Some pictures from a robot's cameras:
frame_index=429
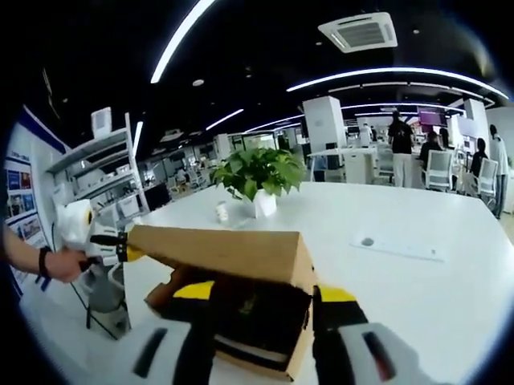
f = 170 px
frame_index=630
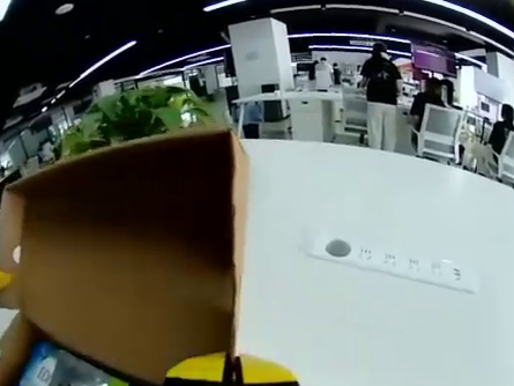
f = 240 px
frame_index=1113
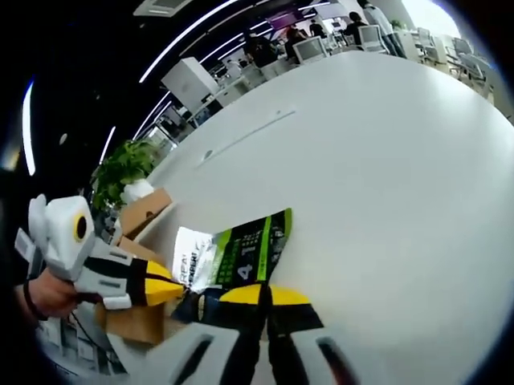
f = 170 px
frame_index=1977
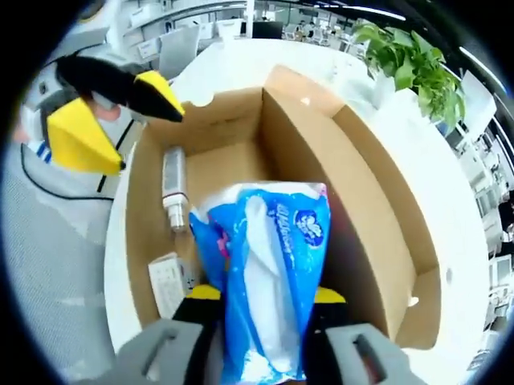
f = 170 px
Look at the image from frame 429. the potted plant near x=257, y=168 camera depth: 0.625m
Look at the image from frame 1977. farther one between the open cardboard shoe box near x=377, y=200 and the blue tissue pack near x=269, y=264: the open cardboard shoe box
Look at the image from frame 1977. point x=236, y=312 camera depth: 0.062m
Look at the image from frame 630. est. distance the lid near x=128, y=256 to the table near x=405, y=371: 0.295m
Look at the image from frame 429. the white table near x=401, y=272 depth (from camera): 0.265m
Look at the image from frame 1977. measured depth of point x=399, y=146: 0.290m
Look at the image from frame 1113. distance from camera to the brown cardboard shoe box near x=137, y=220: 0.225m
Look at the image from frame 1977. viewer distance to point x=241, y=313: 0.061m
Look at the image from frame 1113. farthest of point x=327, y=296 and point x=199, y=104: point x=199, y=104
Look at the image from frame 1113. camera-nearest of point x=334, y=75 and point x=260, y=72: point x=334, y=75
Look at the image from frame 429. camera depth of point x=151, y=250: 0.180m
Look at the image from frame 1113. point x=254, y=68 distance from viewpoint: 2.078m
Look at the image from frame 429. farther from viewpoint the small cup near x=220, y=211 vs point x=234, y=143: point x=234, y=143
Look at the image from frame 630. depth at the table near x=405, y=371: 0.170m
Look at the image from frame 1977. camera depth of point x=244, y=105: 0.186m
